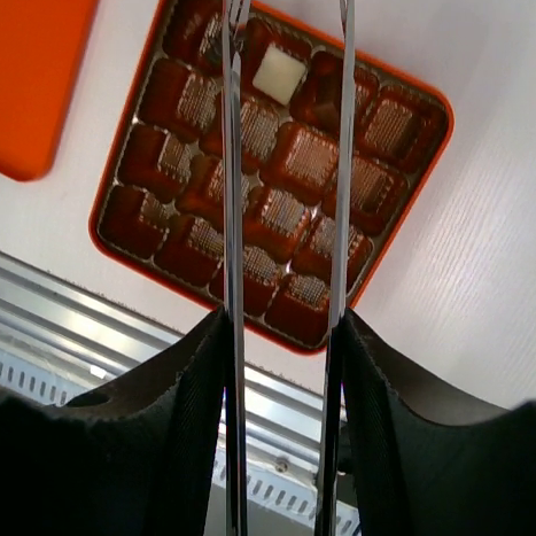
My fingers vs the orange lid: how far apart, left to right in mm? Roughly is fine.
213 millimeters to the left
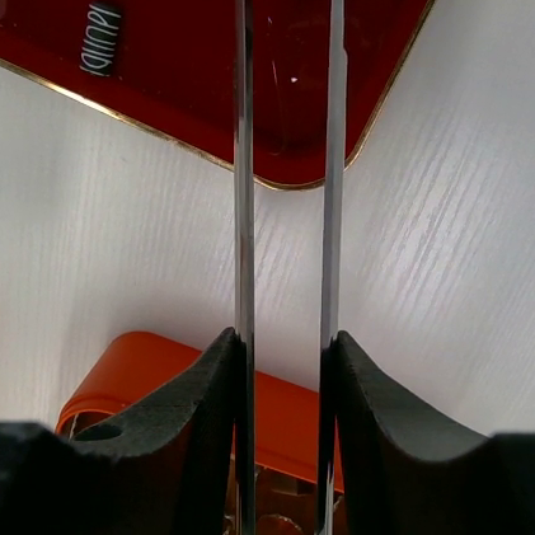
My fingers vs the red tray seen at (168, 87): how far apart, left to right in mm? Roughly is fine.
50 millimeters to the left
